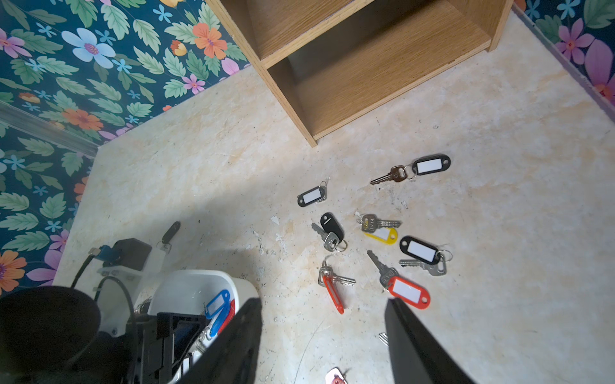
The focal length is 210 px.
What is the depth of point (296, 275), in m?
0.32
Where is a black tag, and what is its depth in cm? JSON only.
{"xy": [330, 224], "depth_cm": 32.6}
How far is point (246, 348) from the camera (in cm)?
7.7
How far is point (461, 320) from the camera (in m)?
0.24
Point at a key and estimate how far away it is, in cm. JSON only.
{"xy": [398, 175], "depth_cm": 31.6}
